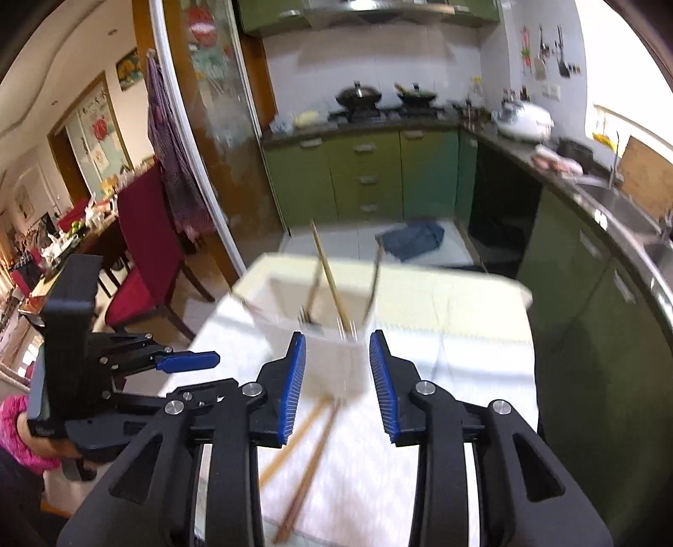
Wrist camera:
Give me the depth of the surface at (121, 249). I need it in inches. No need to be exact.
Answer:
It's roughly 65 inches from the lens.
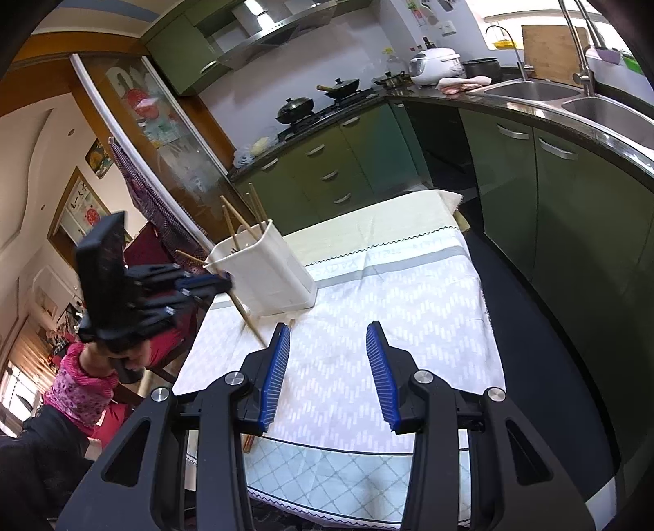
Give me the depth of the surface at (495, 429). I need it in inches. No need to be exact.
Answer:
It's roughly 2 inches from the lens.
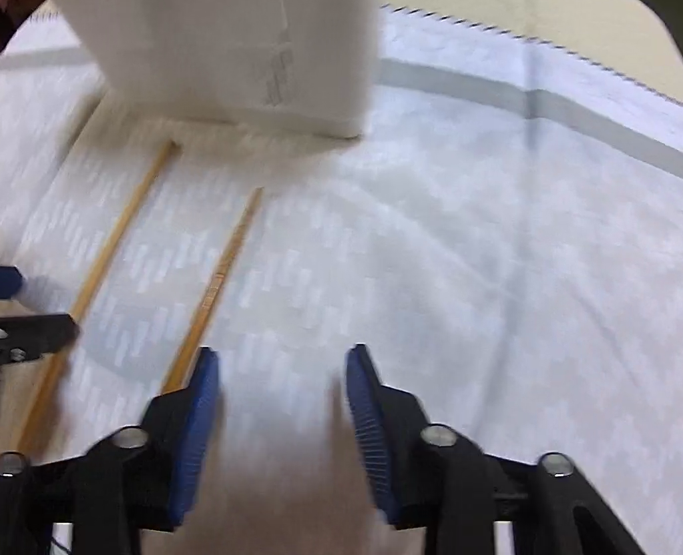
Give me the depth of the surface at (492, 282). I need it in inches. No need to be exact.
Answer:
It's roughly 7 inches from the lens.
